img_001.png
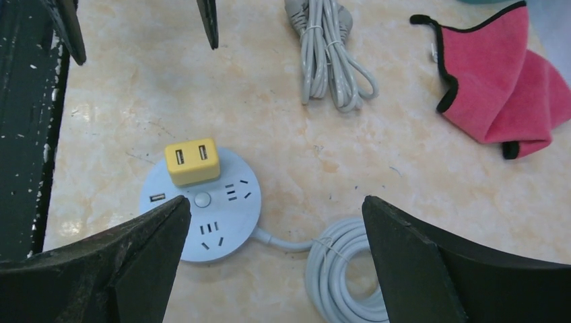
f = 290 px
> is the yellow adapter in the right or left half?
left
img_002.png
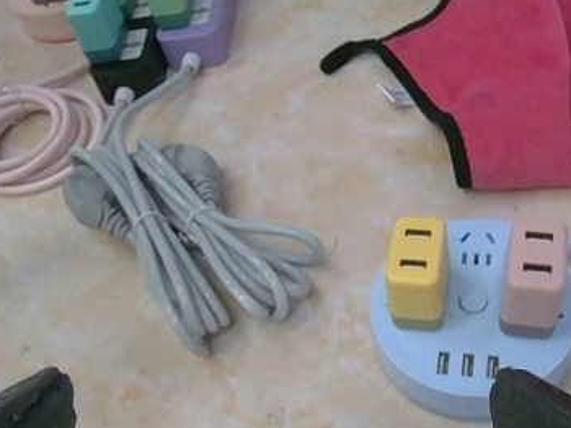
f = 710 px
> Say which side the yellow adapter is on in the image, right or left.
right
